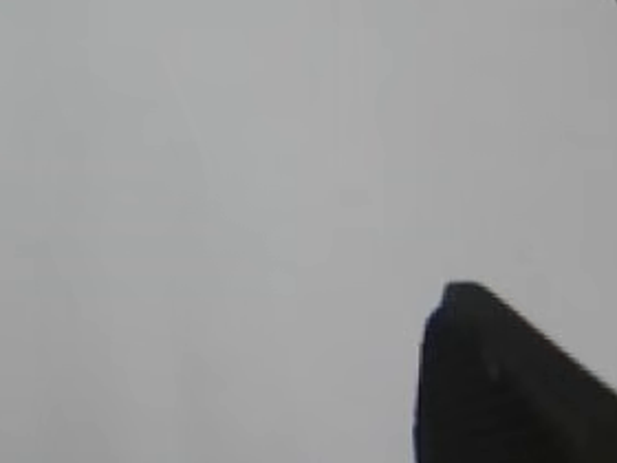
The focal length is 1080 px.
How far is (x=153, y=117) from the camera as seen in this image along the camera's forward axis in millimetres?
426

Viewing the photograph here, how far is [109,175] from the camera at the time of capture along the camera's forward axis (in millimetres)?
407

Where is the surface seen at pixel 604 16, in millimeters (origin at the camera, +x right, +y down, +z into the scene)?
(133, -98, 504)

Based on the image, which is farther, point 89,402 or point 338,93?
point 338,93

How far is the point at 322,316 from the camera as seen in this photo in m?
0.395

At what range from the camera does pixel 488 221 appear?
431 millimetres

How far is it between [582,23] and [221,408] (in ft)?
0.822

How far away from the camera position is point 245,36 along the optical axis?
458 millimetres

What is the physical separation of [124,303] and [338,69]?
0.472ft

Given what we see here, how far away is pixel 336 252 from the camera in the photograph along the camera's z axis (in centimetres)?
41.0

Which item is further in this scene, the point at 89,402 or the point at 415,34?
the point at 415,34

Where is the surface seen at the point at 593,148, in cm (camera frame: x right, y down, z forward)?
(11.5, -3.5, 46.0)

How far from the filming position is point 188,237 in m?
0.400

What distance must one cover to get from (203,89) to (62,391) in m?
0.141

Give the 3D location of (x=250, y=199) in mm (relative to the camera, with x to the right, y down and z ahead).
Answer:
(-22, -12, 414)

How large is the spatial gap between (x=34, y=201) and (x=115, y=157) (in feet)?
0.122

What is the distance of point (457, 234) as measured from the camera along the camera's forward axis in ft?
1.392

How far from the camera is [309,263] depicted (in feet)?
1.329

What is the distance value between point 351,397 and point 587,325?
0.309 feet

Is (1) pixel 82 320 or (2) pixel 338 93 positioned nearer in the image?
(1) pixel 82 320
